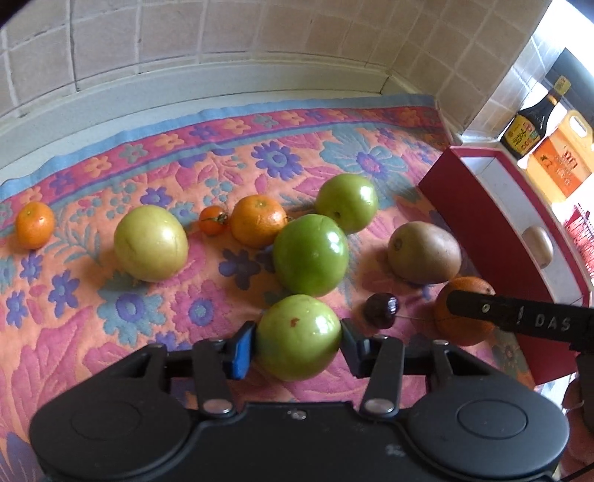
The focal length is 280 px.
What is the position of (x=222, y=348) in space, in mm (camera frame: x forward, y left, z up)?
(106, 30, -36)

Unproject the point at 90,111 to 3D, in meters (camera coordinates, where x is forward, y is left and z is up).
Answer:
(0.206, 0.228, 0.163)

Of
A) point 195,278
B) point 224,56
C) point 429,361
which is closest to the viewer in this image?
point 429,361

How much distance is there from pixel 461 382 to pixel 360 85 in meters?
0.504

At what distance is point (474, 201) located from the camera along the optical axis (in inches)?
9.84

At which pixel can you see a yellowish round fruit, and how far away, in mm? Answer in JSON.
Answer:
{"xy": [150, 243], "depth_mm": 140}

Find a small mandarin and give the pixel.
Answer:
[35,225]

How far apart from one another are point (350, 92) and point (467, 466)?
1.676ft

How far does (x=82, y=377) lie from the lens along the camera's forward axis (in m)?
0.119

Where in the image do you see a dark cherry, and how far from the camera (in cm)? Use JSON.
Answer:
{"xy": [381, 310], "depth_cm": 18.6}

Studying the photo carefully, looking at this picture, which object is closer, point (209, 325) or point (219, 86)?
point (209, 325)

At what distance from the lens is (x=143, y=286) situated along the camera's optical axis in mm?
162

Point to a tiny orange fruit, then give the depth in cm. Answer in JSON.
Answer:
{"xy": [212, 220], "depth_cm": 18.2}

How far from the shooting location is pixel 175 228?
0.496 ft

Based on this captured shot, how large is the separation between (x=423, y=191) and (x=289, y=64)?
0.826ft

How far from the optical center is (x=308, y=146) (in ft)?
0.934

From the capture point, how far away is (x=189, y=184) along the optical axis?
0.214m

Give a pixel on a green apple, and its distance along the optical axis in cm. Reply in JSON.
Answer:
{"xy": [297, 334], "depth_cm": 12.4}

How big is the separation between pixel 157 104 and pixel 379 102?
0.336 meters

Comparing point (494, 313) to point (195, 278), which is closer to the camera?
point (494, 313)

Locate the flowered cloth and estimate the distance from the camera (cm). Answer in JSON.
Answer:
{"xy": [111, 315], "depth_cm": 14.6}

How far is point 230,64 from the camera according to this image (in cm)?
27.5

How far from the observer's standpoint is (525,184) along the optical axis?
333 mm
